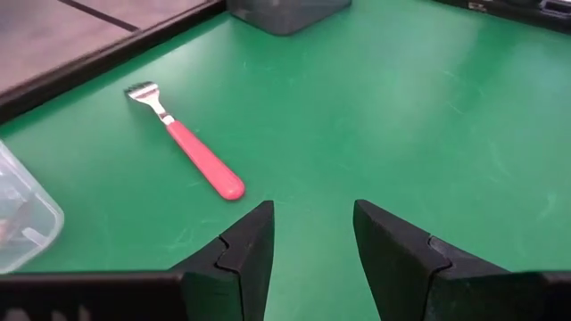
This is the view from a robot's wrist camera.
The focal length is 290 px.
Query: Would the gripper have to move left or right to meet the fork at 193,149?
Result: Left.
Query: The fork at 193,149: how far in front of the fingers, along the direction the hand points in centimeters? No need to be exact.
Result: 14 cm.
